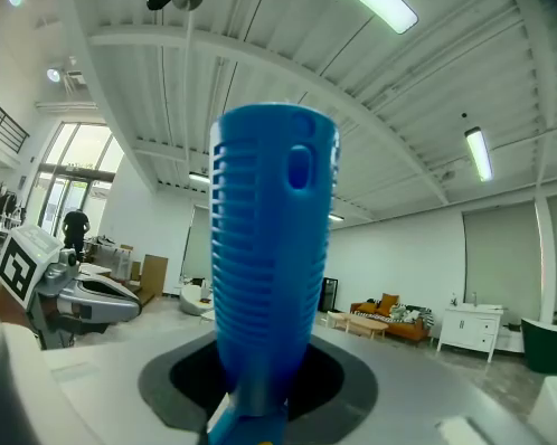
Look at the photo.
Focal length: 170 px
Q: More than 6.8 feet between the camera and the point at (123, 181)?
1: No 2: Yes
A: 2: Yes
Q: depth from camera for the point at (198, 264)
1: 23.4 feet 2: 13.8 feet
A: 2: 13.8 feet
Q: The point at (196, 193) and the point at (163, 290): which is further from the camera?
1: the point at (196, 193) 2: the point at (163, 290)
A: 1: the point at (196, 193)
